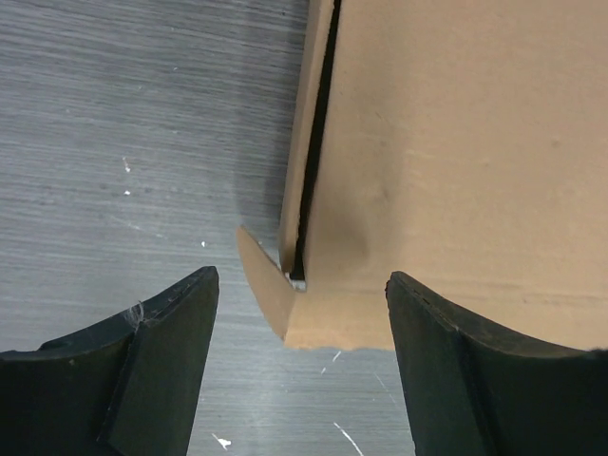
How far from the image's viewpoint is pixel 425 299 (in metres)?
0.108

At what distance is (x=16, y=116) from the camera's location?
20.3 centimetres

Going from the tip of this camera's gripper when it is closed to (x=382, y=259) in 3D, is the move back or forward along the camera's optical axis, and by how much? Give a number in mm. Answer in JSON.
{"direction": "forward", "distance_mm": 21}

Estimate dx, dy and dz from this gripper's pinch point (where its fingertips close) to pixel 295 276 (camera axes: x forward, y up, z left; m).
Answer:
(0.028, -0.006, 0.002)

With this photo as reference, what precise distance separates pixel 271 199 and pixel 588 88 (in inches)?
6.77

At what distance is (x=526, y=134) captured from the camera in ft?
0.553

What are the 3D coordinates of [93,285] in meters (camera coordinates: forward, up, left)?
(0.248, -0.037, 0.142)

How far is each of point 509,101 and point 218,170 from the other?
6.26 inches

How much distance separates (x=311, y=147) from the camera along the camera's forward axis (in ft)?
0.539

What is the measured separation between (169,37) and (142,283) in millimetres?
154

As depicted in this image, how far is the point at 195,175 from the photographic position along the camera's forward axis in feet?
0.745

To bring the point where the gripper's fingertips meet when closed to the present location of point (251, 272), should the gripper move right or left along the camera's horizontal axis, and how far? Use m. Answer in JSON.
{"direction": "left", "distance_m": 0.032}

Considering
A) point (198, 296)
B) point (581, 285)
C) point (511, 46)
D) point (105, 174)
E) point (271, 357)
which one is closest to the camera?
point (198, 296)

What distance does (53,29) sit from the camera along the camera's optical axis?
0.190 meters

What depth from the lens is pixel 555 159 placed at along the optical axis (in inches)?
6.82

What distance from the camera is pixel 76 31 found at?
7.53 inches

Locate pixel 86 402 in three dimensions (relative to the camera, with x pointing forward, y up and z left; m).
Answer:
(0.061, -0.029, 0.036)

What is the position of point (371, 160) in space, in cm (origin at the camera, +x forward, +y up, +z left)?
(16.0, 3.0, -2.9)

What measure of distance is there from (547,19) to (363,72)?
0.083 metres

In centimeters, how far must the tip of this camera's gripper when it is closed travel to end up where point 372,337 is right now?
6.8

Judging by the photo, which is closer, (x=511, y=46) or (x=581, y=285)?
(x=511, y=46)

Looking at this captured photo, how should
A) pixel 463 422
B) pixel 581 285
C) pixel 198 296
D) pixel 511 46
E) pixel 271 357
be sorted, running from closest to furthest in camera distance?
1. pixel 463 422
2. pixel 198 296
3. pixel 511 46
4. pixel 581 285
5. pixel 271 357

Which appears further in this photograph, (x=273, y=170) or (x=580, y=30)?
(x=273, y=170)

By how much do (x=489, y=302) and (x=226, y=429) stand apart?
0.244 metres

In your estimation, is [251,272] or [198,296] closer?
[198,296]

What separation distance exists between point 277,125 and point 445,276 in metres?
0.126

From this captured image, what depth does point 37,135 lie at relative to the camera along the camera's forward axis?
208 millimetres
